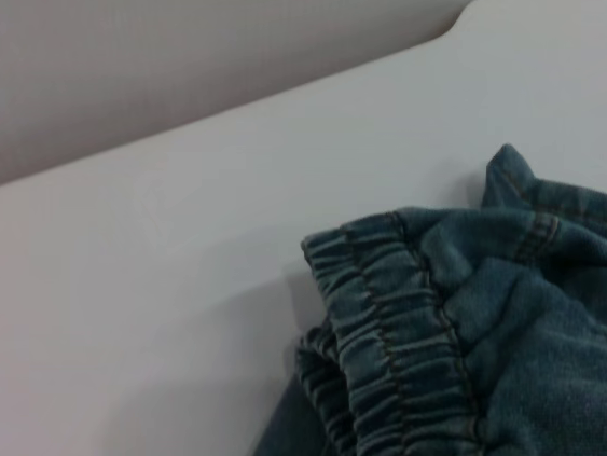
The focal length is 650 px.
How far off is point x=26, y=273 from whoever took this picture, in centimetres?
31.1 centimetres.
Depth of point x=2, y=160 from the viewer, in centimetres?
35.7 centimetres.
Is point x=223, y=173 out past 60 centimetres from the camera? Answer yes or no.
No.
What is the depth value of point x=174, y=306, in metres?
0.303 metres.
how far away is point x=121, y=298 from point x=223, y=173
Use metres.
0.092 metres.
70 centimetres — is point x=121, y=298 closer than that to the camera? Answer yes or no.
Yes.
